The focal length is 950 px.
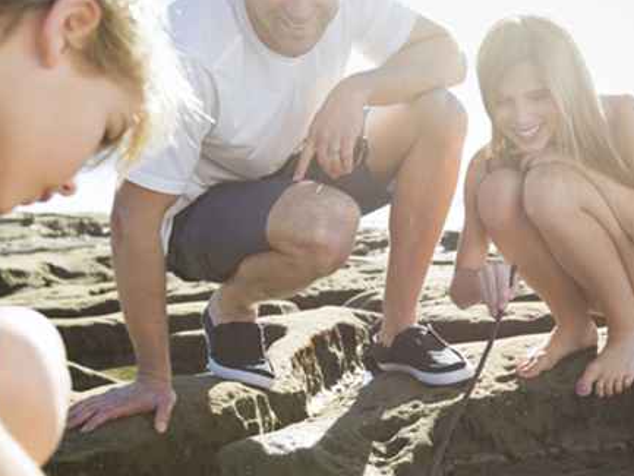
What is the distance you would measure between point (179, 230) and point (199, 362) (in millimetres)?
1245

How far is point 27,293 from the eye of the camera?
6366 millimetres

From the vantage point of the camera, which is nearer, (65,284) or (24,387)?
(24,387)

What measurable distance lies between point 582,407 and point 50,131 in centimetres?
202

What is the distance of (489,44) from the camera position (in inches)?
129

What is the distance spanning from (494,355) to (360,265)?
398 centimetres

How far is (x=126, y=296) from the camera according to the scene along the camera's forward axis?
281 cm

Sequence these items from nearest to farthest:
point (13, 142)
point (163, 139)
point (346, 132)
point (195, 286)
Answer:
point (13, 142)
point (163, 139)
point (346, 132)
point (195, 286)

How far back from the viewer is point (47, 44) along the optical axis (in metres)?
1.23

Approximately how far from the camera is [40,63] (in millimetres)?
1244

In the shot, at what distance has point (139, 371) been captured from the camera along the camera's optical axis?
2768 millimetres

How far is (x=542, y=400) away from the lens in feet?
9.24

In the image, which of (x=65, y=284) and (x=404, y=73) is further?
(x=65, y=284)

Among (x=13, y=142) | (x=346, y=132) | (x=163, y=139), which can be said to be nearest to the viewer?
(x=13, y=142)

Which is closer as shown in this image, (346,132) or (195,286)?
(346,132)

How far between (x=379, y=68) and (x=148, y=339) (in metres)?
1.24

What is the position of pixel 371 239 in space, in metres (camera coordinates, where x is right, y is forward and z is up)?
(0.66, 11.56, -0.02)

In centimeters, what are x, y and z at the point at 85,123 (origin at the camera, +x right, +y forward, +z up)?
(-31, 132, 16)

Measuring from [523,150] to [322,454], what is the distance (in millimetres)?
1332

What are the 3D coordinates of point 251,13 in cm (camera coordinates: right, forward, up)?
(-21, 311, 72)

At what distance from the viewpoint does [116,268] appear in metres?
2.83

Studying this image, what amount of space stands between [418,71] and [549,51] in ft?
1.53

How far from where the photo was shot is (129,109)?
1402 millimetres
